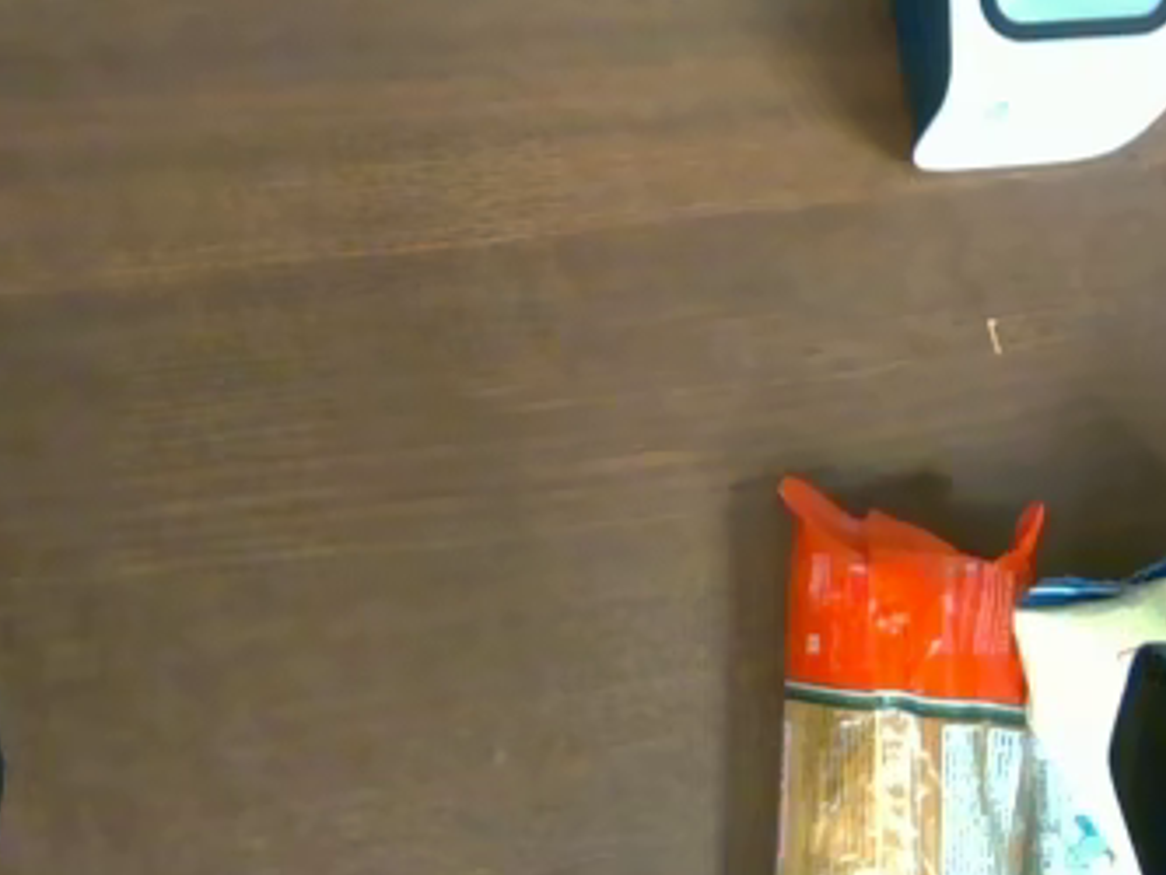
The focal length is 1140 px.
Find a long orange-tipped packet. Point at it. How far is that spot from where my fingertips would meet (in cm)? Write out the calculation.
Where the fingertips would meet: at (554, 717), depth: about 9.5 cm
Long orange-tipped packet: at (912, 736), depth: about 35.2 cm
Ahead = object depth - fingertip depth = 35.2 - 9.5 = 25.7 cm
Right of the fingertips: about 10.8 cm
Down from the fingertips: about 9.7 cm
Distance = sqrt(ahead^2 + right^2 + down^2) = sqrt(25.7^2 + 10.8^2 + 9.7^2) = 29.5 cm
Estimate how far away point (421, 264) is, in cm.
40.9
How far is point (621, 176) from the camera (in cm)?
42.4
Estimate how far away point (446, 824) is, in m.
0.367
